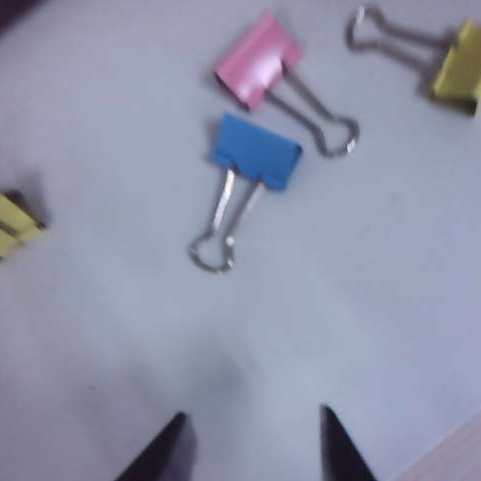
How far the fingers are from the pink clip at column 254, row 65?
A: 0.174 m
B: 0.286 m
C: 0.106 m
C
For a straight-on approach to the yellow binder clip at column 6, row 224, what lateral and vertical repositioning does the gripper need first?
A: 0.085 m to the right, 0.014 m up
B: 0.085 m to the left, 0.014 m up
B
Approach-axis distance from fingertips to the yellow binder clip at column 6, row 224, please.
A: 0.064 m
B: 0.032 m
A
